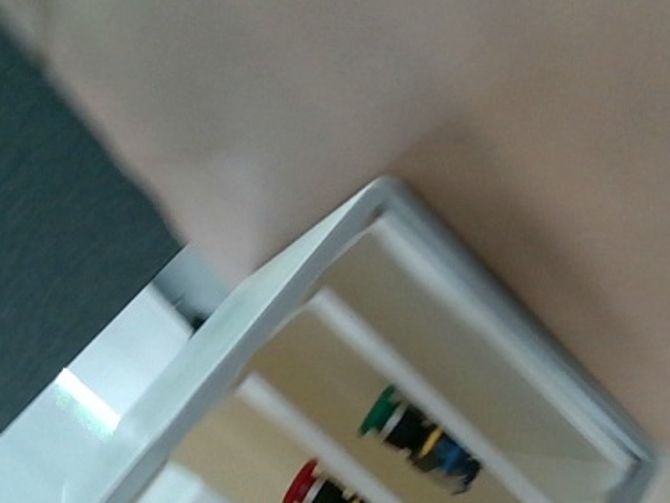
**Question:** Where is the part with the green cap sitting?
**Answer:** in a slot of the pale tray

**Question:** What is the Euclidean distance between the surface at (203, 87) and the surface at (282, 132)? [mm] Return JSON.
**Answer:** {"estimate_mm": 75}

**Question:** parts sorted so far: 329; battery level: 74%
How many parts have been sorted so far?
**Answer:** 329 parts

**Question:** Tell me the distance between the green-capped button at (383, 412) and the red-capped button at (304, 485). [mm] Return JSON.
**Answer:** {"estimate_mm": 69}

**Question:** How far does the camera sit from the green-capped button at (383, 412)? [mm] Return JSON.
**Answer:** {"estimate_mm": 438}

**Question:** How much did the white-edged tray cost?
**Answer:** I can't tell its price from the photo.

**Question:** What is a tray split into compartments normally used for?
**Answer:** keeping small parts sorted

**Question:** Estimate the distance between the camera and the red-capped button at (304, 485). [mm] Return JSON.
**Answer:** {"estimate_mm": 435}

